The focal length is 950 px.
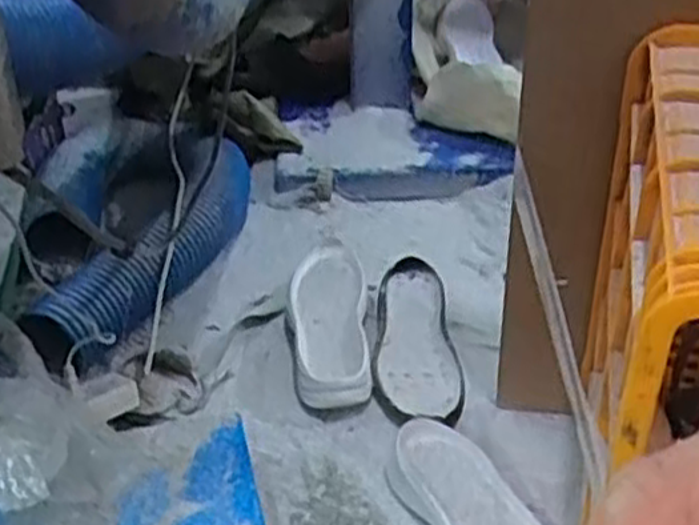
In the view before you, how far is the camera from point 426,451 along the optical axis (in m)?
1.03

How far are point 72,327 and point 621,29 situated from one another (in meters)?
0.70

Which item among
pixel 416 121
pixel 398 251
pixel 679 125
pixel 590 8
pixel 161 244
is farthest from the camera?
pixel 416 121

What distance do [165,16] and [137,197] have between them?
699 mm

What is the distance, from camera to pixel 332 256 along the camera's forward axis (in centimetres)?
127.5

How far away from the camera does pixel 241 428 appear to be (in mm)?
1045

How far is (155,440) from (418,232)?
0.56 meters

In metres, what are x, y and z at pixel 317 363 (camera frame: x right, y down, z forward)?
(-0.038, 0.118, 1.119)

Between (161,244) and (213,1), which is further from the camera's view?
(161,244)

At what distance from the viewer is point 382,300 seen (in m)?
1.24

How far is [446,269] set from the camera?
4.343 feet

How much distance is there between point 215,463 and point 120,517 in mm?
118

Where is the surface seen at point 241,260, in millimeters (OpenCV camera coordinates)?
(-155, -3, 1361)

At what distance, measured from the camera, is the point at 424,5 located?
166.0 centimetres

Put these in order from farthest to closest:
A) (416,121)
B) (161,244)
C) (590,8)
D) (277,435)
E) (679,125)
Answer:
1. (416,121)
2. (161,244)
3. (277,435)
4. (590,8)
5. (679,125)

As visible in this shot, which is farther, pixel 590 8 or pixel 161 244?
pixel 161 244

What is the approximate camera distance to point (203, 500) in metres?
0.95

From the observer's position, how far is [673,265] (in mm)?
548

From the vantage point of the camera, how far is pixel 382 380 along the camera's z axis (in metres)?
1.14

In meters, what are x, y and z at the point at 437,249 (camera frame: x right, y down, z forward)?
(0.124, -0.018, 1.350)

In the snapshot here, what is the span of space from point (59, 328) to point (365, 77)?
699 millimetres

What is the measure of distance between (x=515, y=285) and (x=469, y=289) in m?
0.32
